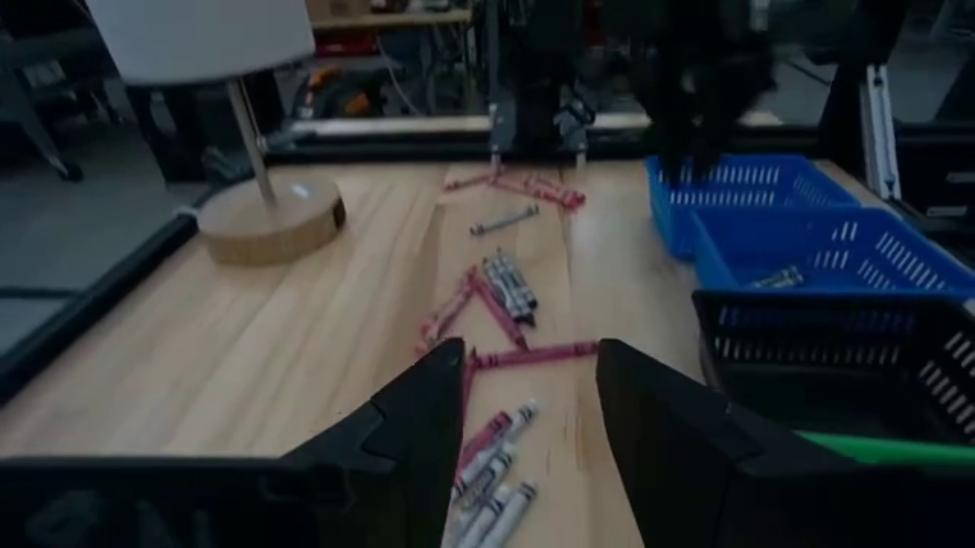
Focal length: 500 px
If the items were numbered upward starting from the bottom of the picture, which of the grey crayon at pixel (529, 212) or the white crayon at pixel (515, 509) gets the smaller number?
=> the white crayon
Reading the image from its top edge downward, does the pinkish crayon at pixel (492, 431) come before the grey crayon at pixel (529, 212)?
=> no
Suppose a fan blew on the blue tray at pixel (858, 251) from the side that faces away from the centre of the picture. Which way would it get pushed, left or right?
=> left
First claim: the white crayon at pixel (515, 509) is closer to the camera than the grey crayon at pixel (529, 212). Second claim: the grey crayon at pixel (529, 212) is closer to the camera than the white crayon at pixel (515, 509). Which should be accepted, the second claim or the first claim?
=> the first claim
